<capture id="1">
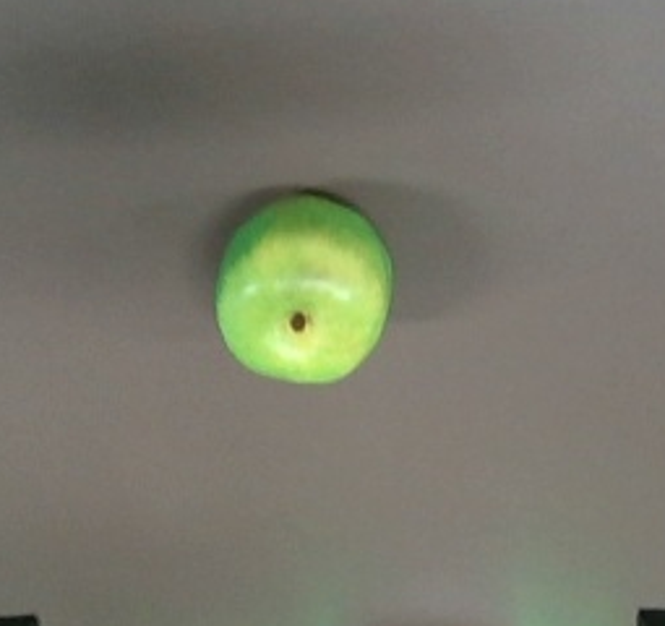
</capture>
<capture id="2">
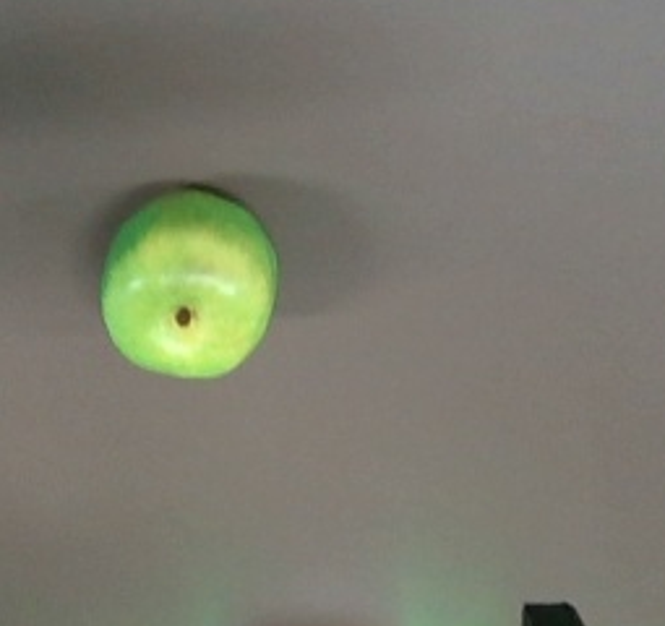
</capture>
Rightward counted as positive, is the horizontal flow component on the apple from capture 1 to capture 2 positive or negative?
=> Negative
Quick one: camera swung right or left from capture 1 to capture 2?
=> Right
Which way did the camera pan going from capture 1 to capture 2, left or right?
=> Right
